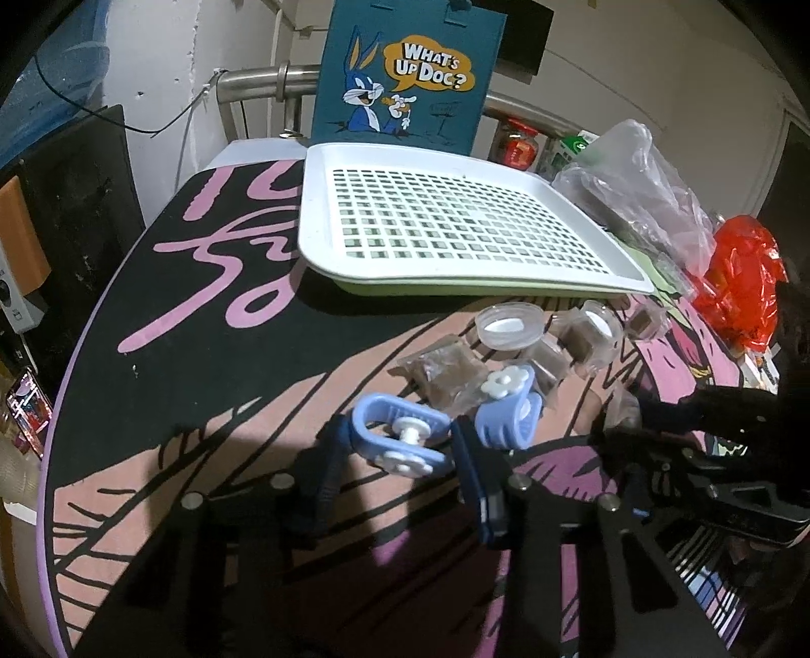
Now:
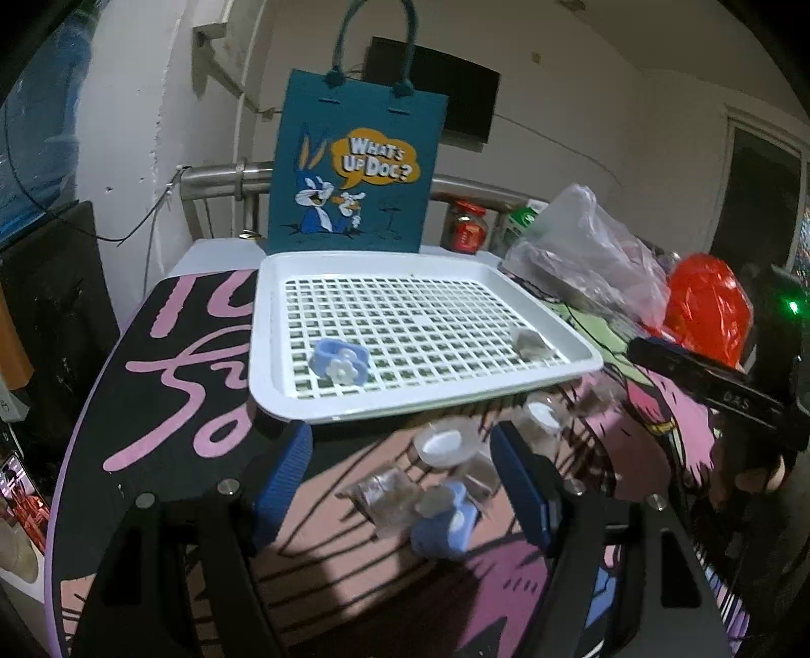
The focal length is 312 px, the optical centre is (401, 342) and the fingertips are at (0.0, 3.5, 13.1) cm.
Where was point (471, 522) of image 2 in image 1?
[537, 412]
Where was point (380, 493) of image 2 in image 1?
[443, 367]
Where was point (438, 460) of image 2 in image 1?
[502, 342]
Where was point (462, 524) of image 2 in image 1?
[528, 412]
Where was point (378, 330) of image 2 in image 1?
[434, 216]
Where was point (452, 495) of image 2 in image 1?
[522, 374]
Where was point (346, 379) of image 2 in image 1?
[401, 253]
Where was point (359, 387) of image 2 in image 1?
[418, 259]
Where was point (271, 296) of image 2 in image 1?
[321, 173]
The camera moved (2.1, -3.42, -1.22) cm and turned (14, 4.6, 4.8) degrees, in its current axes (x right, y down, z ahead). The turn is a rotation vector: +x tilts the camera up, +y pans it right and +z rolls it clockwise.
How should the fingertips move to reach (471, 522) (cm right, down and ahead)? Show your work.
In image 1: (537, 412)
Lens distortion: noticeable, but triangulation still works here
With the camera's turn undone = (537, 412) rotated by (-14, -4.6, -4.8) degrees = (527, 483)
Parallax in x = 527 - 471 = 56 px
Pixels from centre = 527 - 401 = 126 px
Depth = (focal length * move right - pixels from centre * move ahead) / parallax = (312 * 2.1 - 126 * (-1.22)) / 56 = (655.2 - (-153.72)) / 56 = 808.92 / 56 = 14.4 cm
Right of the camera: about 3.8 cm
Down from the camera: about 9.7 cm
From the fingertips = (right, down, depth) - fingertips = (3.8, 9.7, 14.4) - (0.0, 3.5, 13.1) = (3.8, 6.2, 1.3) cm
Would closing now pinch that exact spot? no
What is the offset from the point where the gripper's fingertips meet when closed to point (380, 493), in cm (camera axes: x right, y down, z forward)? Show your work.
In image 1: (443, 367)
Lens distortion: too large to triangulate
Depth by eye: about 14.8 cm
Right of the camera: about -1.0 cm
Down from the camera: about 7.8 cm
From the fingertips = (right, down, depth) - fingertips = (-1.0, 7.8, 14.8) - (0.0, 3.5, 13.1) = (-1.0, 4.3, 1.7) cm
Would closing now pinch that exact spot? no
